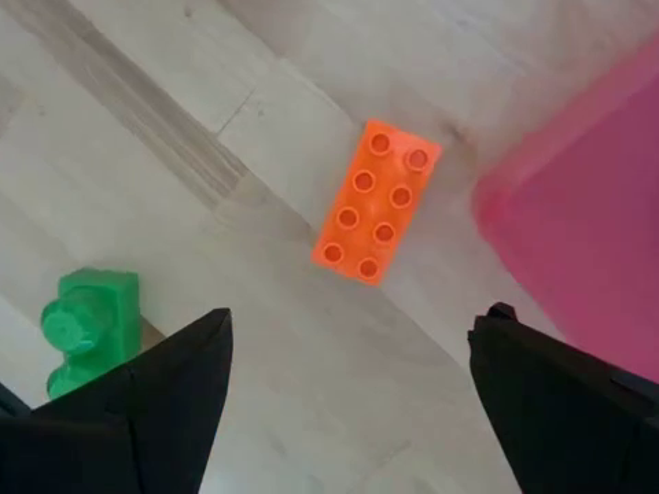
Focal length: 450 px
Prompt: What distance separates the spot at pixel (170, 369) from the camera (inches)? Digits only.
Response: 2.8

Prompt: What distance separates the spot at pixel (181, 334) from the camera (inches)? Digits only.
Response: 3.4

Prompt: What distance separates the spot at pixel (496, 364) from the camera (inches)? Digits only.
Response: 3.7

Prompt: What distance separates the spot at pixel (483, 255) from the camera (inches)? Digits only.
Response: 8.1

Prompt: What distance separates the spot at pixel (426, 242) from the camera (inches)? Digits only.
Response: 8.1

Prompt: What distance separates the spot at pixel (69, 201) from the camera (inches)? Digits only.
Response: 8.2

